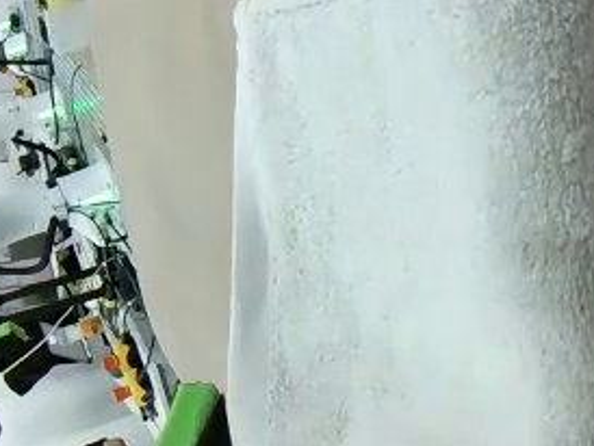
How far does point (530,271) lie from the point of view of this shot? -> The depth is 15.7 cm.
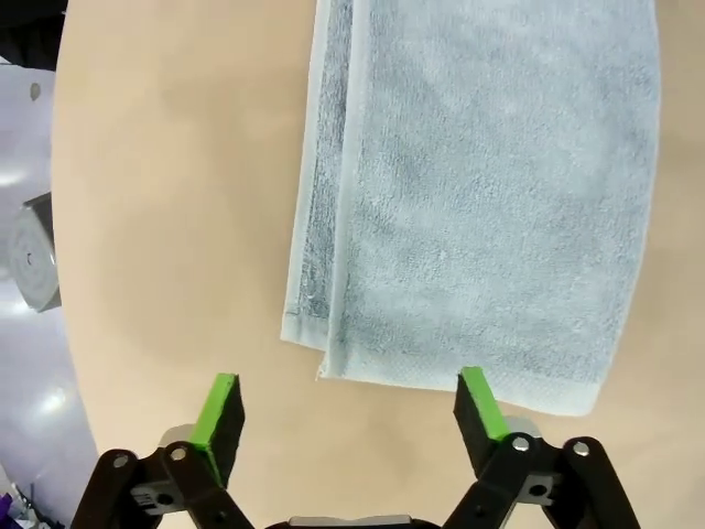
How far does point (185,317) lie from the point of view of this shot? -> The depth is 22.5 cm.
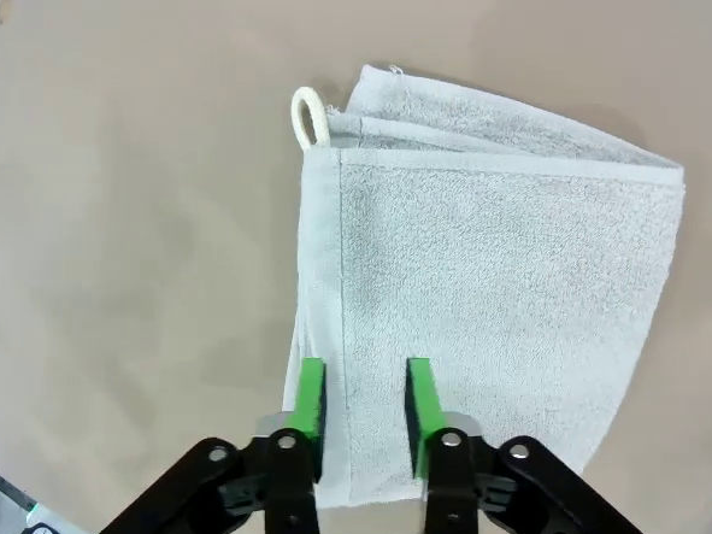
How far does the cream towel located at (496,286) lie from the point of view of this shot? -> The depth is 18.9 cm.
